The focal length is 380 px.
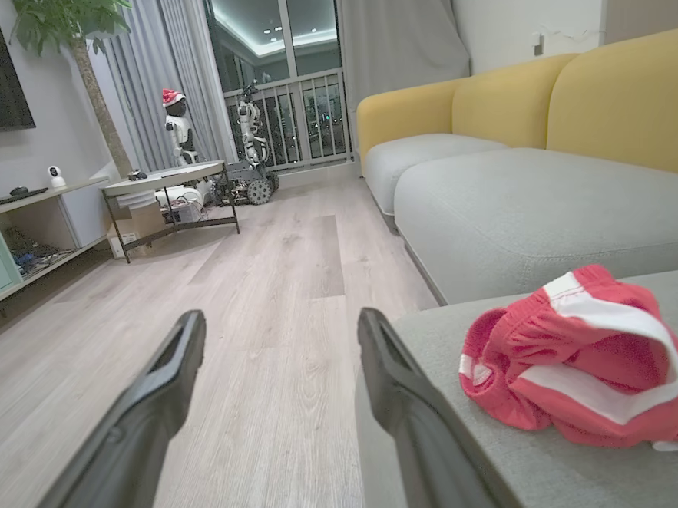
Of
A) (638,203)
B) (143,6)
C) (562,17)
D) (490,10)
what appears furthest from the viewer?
(143,6)

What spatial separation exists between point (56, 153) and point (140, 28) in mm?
1619

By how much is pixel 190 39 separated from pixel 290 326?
10.929 ft

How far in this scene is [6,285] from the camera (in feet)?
5.01

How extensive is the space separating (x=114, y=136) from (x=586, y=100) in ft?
9.38

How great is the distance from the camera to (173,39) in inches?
132.92

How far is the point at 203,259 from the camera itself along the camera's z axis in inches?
81.47

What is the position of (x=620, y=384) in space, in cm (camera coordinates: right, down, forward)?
(19.9, 9.4, 30.3)

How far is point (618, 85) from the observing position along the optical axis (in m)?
1.27

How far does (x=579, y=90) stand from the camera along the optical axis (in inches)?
57.46

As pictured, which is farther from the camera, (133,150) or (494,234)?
(133,150)

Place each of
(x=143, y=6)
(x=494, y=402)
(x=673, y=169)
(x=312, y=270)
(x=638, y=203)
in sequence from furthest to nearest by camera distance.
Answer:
(x=143, y=6), (x=312, y=270), (x=673, y=169), (x=638, y=203), (x=494, y=402)

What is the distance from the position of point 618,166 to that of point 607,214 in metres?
0.41

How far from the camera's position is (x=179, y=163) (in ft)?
11.04

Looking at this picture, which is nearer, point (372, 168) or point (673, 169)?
point (673, 169)

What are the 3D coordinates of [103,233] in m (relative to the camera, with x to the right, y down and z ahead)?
(-1.494, -0.128, 2.241)

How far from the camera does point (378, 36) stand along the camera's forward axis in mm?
3476

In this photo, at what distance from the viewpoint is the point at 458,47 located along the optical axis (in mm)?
3399

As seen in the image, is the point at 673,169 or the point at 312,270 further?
the point at 312,270

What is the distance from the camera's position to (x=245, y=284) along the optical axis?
1657 mm

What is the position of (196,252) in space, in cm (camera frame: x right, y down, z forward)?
(-87.1, -0.8, 224.2)

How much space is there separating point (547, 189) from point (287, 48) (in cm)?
350.1

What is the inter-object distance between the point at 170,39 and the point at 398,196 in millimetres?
3017
